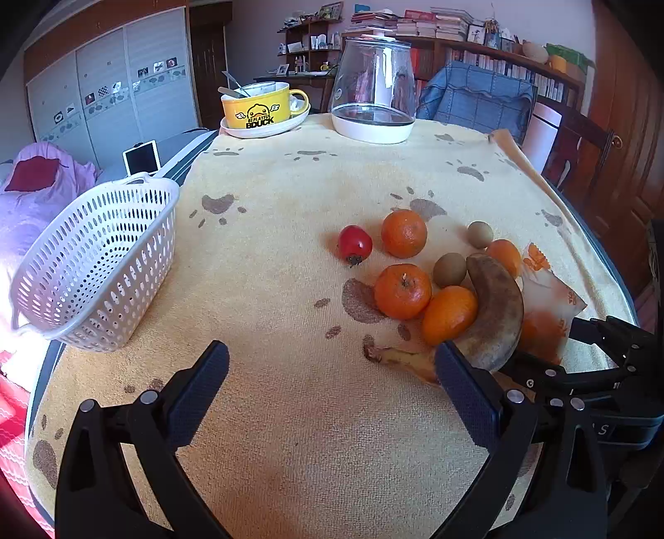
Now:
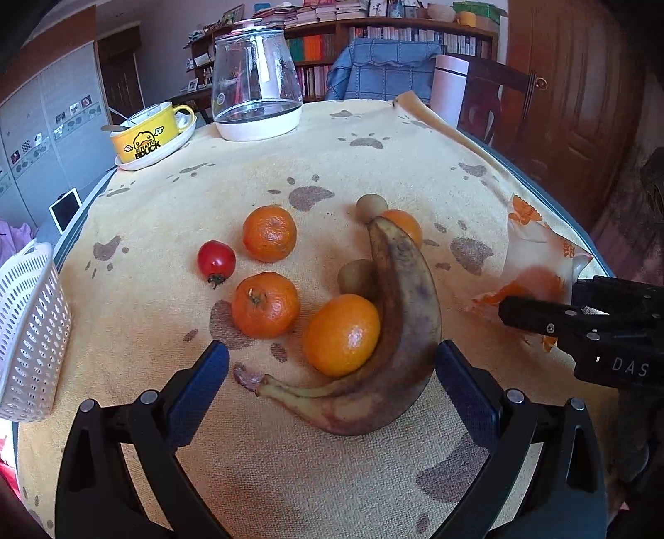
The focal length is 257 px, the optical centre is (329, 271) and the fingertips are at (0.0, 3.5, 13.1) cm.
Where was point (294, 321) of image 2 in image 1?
[424, 308]
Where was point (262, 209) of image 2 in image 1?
[405, 212]
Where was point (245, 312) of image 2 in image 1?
[394, 292]
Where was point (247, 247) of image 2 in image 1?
[385, 240]
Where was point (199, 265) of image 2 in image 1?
[340, 243]
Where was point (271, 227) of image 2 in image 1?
[412, 228]
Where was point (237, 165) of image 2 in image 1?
[358, 162]
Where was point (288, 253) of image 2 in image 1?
[416, 254]
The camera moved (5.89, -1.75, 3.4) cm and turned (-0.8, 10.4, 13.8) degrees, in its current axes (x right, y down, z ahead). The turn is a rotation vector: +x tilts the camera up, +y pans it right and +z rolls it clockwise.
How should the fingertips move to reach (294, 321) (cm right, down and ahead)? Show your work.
Match in image 1: (424, 308)
Lens distortion: too large to triangulate
Estimated depth ≈ 14.1 cm
Right of the camera = (x − centre x) × depth ÷ focal length = (294 − 329) × 14.1 ÷ 257 = -1.9 cm
Down from the camera = (y − centre y) × depth ÷ focal length = (321 − 271) × 14.1 ÷ 257 = 2.7 cm
From the fingertips = (right, down, depth) − fingertips = (-1.9, 2.7, 14.1) − (0.0, 3.5, 13.1) = (-1.9, -0.8, 1.0) cm
Between the fingers? maybe
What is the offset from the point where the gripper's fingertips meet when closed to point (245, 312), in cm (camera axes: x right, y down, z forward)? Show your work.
Match in image 1: (394, 292)
Lens distortion: small
With the camera's turn undone = (394, 292) rotated by (0.8, -10.4, -13.8) degrees = (349, 278)
Parallax in x = 349 − 245 = 104 px
Pixels from centre = 349 − 329 = 20 px
Depth = (focal length × move right − pixels from centre × move ahead) ÷ parallax = (257 × 5.89 − 20 × 3.4) ÷ 104 = (1513.73 − 68) ÷ 104 = 1445.73 ÷ 104 = 13.9 cm
Right of the camera ≈ -4.7 cm
Down from the camera ≈ 2.3 cm
From the fingertips = (right, down, depth) − fingertips = (-4.7, 2.3, 13.9) − (0.0, 3.5, 13.1) = (-4.7, -1.2, 0.8) cm
Between the fingers? maybe
